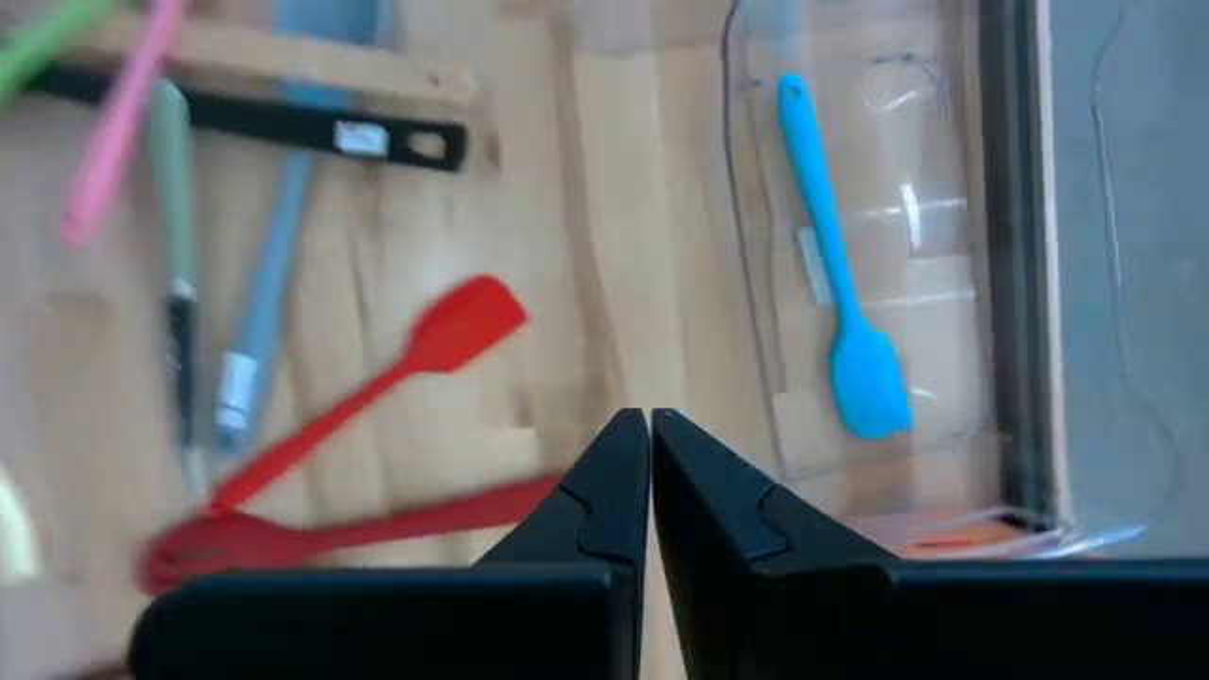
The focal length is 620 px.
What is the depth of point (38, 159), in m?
0.321
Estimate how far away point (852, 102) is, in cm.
34.3
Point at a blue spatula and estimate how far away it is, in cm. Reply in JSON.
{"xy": [845, 284], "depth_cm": 34.3}
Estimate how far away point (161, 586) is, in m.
0.339
